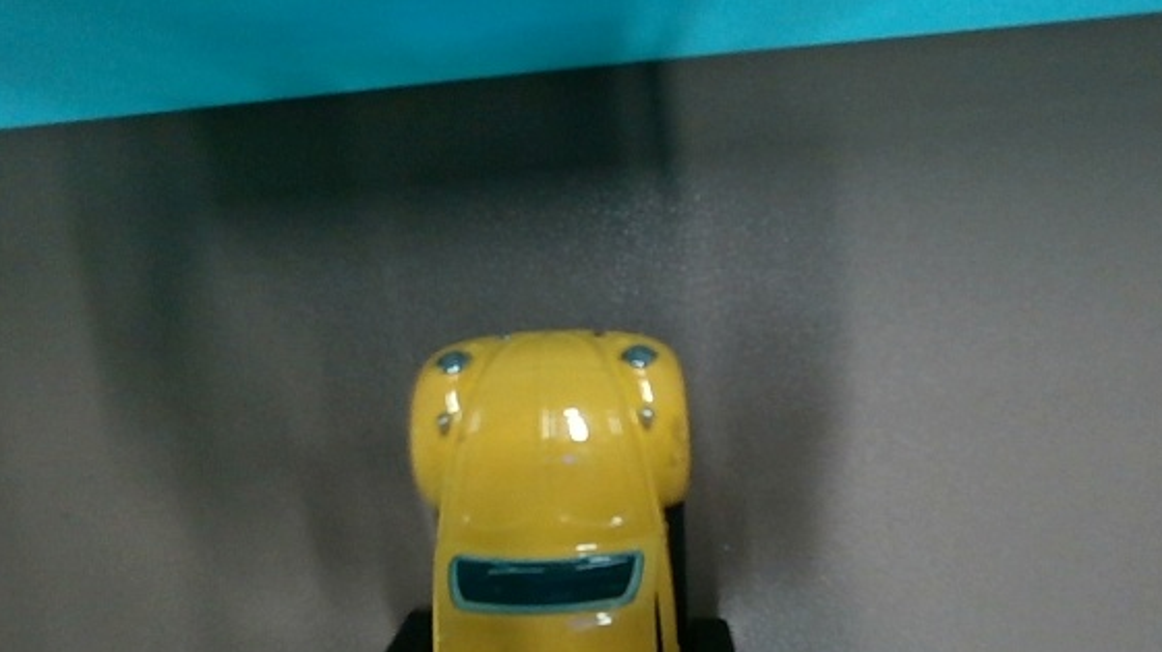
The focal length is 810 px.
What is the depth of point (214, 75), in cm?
13.9
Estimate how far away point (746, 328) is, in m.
0.157
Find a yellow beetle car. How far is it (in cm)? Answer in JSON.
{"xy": [554, 582], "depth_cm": 12.8}
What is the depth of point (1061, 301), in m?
0.156
